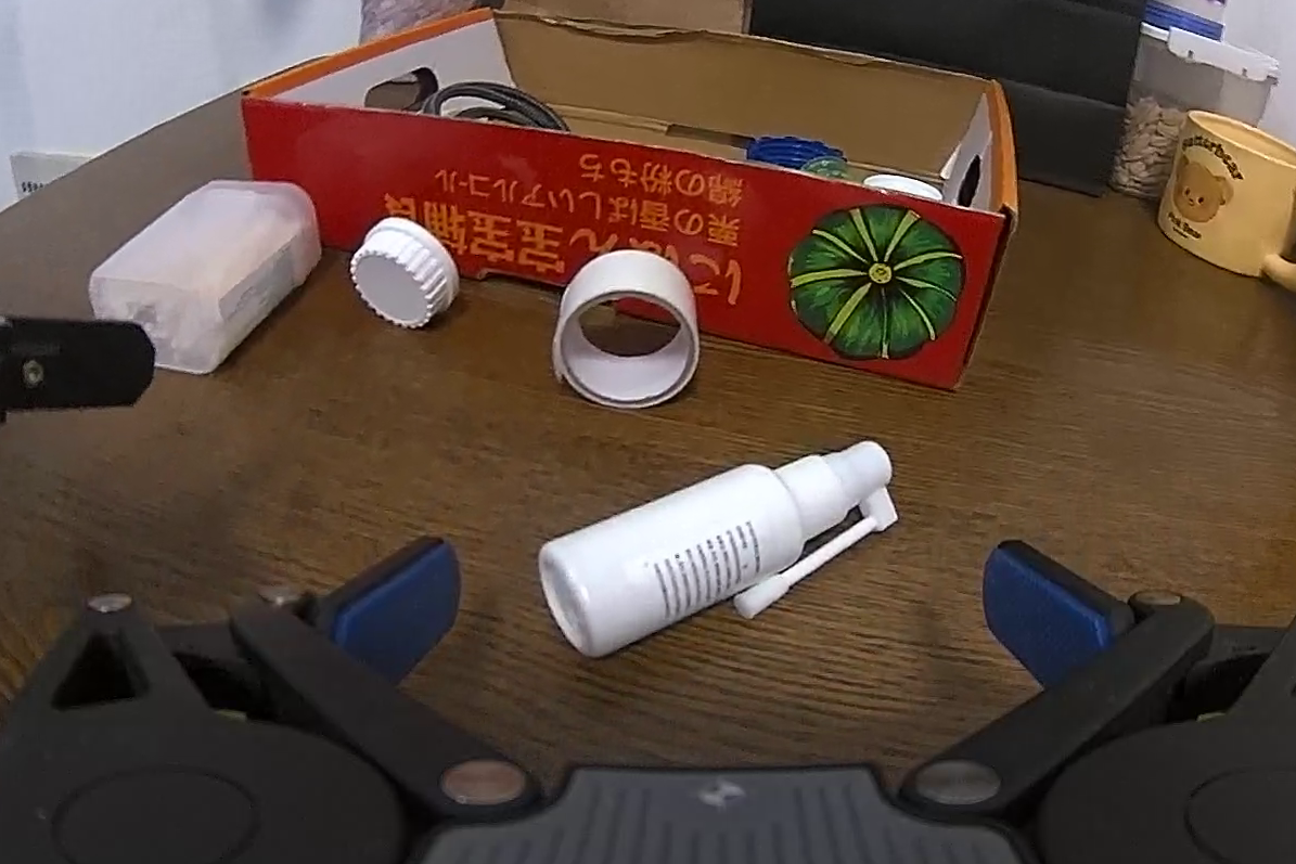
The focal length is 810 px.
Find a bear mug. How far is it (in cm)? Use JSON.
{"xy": [1244, 208], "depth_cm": 39.7}
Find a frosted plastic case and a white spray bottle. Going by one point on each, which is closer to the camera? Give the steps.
Frosted plastic case: pixel (203, 268), depth ≈ 24.4 cm
White spray bottle: pixel (691, 550), depth ≈ 17.5 cm
Compare the depths: 17.5 < 24.4
Closer to the camera: white spray bottle
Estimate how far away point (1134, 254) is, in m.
0.416
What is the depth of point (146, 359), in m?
0.143
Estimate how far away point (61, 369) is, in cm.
11.7
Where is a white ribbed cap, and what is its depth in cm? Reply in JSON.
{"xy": [406, 271], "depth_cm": 26.3}
